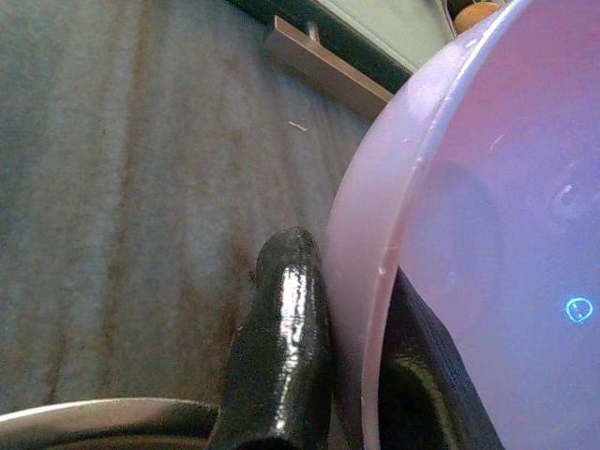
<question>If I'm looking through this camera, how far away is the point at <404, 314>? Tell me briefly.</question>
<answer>Looks like 0.063 metres.</answer>
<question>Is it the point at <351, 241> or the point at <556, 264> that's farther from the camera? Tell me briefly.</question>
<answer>The point at <556, 264>, it's more distant.</answer>
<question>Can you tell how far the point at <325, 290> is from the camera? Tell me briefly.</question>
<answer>I'd estimate 0.071 metres.</answer>
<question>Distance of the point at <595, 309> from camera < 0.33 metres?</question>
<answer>Yes</answer>
